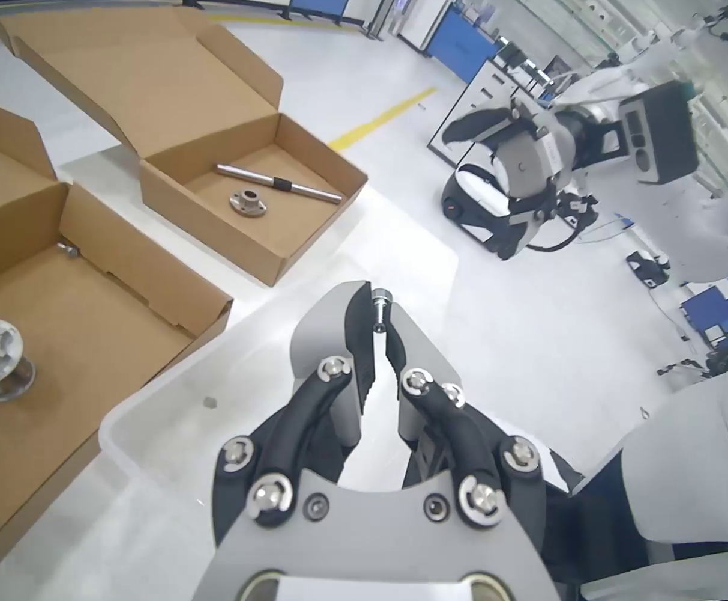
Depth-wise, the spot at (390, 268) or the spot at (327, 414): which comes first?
the spot at (327, 414)

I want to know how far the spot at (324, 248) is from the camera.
52.9 centimeters

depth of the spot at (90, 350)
27.6 centimeters

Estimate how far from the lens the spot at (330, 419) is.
8.9 centimeters

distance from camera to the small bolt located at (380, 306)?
13.2 centimeters

